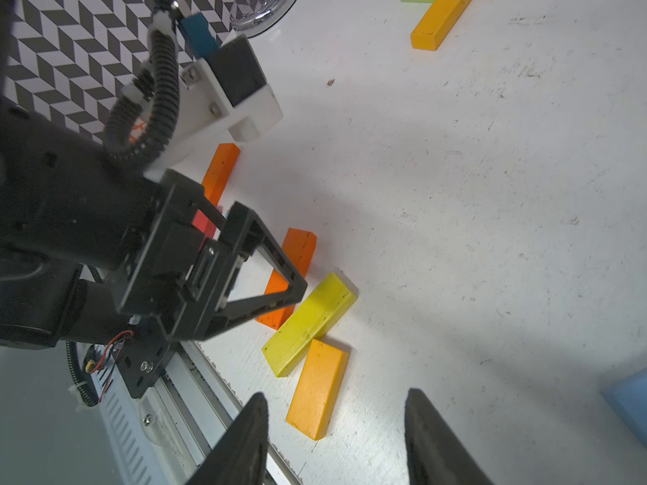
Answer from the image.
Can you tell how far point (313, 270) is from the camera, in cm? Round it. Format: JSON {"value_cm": 24}
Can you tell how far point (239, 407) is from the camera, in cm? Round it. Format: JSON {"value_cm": 22}
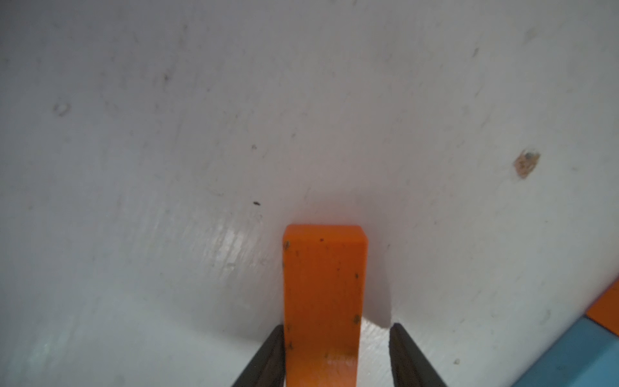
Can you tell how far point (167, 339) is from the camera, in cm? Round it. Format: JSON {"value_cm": 8}
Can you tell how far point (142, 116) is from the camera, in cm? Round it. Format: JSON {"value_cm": 6}
